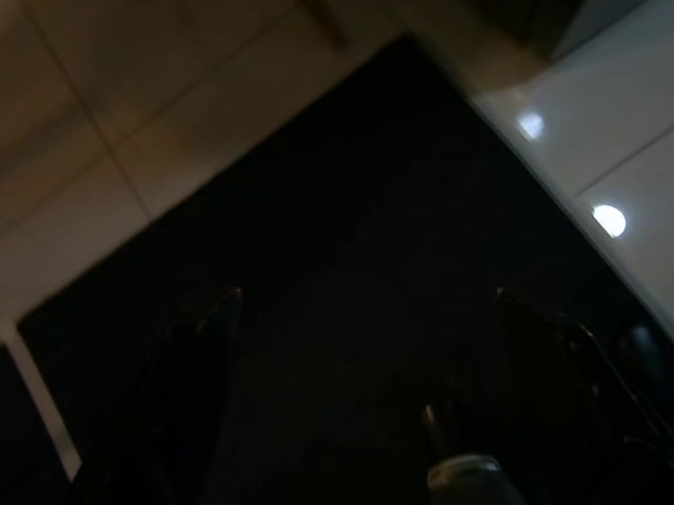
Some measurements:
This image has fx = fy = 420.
I wonder if the spot at pixel [513, 318] is further away from the camera than the spot at pixel [94, 155]. Yes or no? no
Estimate the real-world distance between the spot at pixel [54, 127] and the spot at pixel [591, 253]. Answer in cm. Just the number. 96.8
What is the distance between the spot at pixel [150, 84] and the spot at pixel [31, 157], measured point to point, in cm? Just the number. 27.5
What's the camera depth reading for the spot at pixel [150, 84], in cm? Just the number. 81.8
Please determine how far apart the spot at pixel [94, 155] and the spot at pixel [513, 318] are. Answer in cm. Just the number. 90.1
Let me know the depth of the spot at pixel [31, 157]. Answer in cm. Just the number. 81.9
Of the spot at pixel [54, 127] and the spot at pixel [591, 253], which lies nearer to the camera? spot at pixel [591, 253]
please estimate depth for the spot at pixel [153, 77]
Answer in cm. Just the number. 81.9
